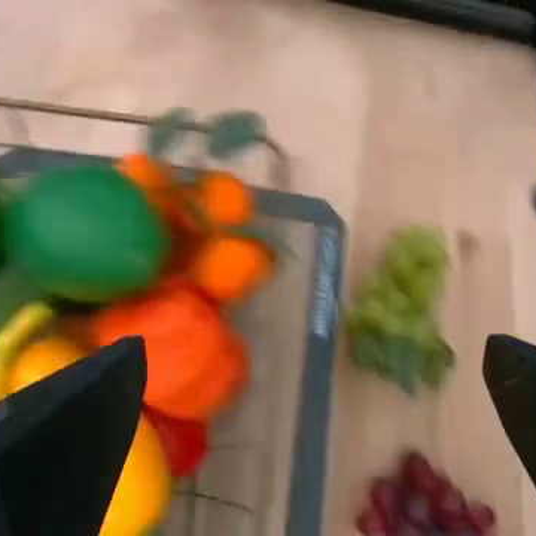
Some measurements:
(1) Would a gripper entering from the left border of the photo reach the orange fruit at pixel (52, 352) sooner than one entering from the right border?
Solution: yes
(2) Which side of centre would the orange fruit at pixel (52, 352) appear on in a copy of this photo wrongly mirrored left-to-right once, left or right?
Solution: right
